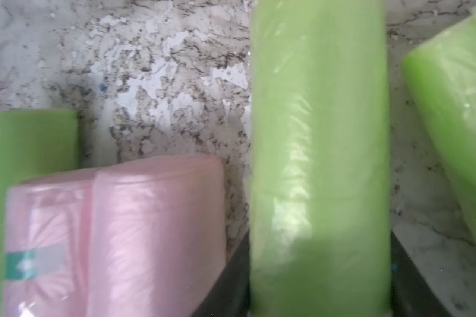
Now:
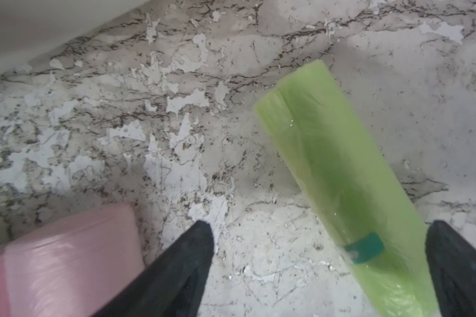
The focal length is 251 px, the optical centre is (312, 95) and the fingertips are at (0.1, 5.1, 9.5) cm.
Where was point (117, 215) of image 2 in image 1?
[205, 170]
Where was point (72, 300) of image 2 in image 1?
[143, 261]
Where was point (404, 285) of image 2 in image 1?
out of view
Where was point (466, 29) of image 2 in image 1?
out of view
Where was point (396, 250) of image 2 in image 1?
out of view
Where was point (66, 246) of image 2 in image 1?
[145, 192]
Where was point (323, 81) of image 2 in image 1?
out of view
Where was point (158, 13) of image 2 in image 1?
out of view
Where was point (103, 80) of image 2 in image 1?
[214, 11]
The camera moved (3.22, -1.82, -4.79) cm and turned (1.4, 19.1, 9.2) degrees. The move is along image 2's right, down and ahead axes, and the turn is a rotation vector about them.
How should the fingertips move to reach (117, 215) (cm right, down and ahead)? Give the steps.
Same point in image 1: (205, 170)
Lens distortion: small
Without the rotation = (205, 170) rotated by (-1.4, -19.1, -9.2) degrees = (102, 223)
Parallax in x = 102 - 117 = -15 px
Pixels from centre = 102 - 312 = -210 px
Depth = (focal length * move right - pixels from centre * move ahead) / parallax = (251 * 3.22 - (-210) * (-4.79)) / (-15) = (808.22 - 1005.9) / (-15) = -197.68 / (-15) = 13.2 cm
Right of the camera: about -10.3 cm
Down from the camera: about 6.0 cm
From the fingertips = (right, down, depth) - fingertips = (-10.3, 6.0, 13.2) - (0.1, 5.1, 9.5) = (-10.4, 0.9, 3.7) cm
Between the fingers? no
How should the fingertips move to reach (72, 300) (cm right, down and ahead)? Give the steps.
Same point in image 1: (143, 261)
Lens distortion: small, but non-square pixels can throw off triangulation
Depth by eye: about 11.4 cm
Right of the camera: about -11.0 cm
Down from the camera: about 8.7 cm
From the fingertips = (right, down, depth) - fingertips = (-11.0, 8.7, 11.4) - (0.1, 5.1, 9.5) = (-11.1, 3.6, 1.9) cm
Between the fingers? no
